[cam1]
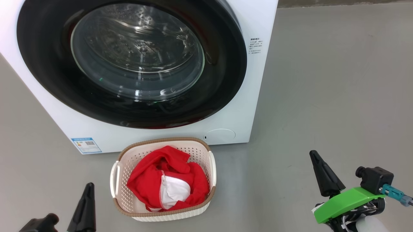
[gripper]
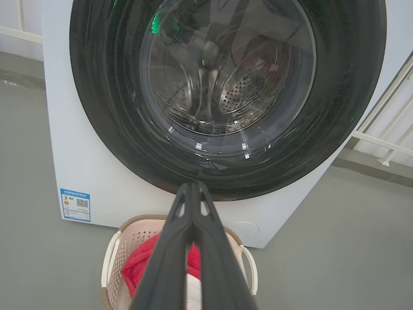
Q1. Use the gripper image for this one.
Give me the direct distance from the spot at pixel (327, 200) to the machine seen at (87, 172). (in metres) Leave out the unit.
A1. 0.989

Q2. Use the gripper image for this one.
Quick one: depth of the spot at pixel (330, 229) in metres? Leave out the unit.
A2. 0.823

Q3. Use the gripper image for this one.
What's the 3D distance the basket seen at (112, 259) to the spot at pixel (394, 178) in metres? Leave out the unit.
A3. 1.587

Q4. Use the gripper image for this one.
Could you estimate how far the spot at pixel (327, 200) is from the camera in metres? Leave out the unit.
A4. 0.985

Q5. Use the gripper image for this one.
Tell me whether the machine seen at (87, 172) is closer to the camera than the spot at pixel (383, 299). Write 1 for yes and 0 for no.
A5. 1

